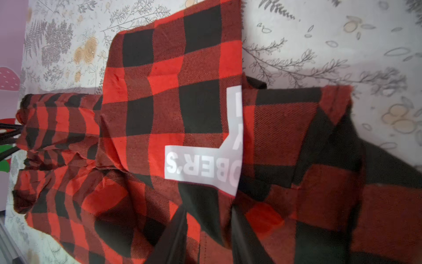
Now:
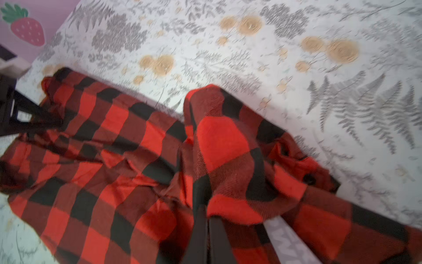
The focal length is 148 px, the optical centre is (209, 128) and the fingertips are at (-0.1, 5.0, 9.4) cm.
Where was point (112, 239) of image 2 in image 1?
[82, 224]
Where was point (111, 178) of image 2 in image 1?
[74, 174]
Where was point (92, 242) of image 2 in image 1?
[76, 230]
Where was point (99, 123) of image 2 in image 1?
[54, 129]
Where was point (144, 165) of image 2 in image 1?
[86, 149]
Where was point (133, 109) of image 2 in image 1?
[69, 103]
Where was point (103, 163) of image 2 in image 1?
[68, 163]
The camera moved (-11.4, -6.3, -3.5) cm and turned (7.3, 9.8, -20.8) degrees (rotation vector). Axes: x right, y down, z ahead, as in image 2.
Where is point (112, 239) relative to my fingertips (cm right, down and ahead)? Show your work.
Same point in image 1: (82, 224)
Lens distortion: small
Without the rotation = (82, 224) rotated by (-7.3, -9.8, 20.8) degrees = (-26, 203)
Shift in x = -26 - 112 = -138 px
Pixels from centre = -26 - 209 = -235 px
Depth = (focal length · move right - pixels from centre · move ahead) / shift = (148 · (-11.4) - (-235) · (-3.5)) / (-138) = (-1687.2 - 822.5) / (-138) = -2509.7 / (-138) = 18.2 cm
Right of the camera ≈ -12.0 cm
Down from the camera ≈ 12.9 cm
From the fingertips = (right, down, depth) - fingertips = (-12.0, 12.9, 18.2) - (-0.1, 5.0, 9.4) = (-11.9, 7.9, 8.8) cm
Between the fingers? no
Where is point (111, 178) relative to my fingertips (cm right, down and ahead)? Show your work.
Same point in image 1: (74, 174)
Lens distortion: small
Without the rotation = (74, 174) rotated by (-7.3, -9.8, 20.8) degrees = (-1, 137)
Shift in x = -1 - 111 = -112 px
Pixels from centre = -1 - 209 = -210 px
Depth = (focal length · move right - pixels from centre · move ahead) / shift = (148 · (-11.4) - (-210) · (-3.5)) / (-112) = (-1687.2 - 735) / (-112) = -2422.2 / (-112) = 21.6 cm
Right of the camera ≈ -14.3 cm
Down from the camera ≈ 6.8 cm
From the fingertips = (right, down, depth) - fingertips = (-14.3, 6.8, 21.6) - (-0.1, 5.0, 9.4) = (-14.2, 1.8, 12.2) cm
Between the fingers? no
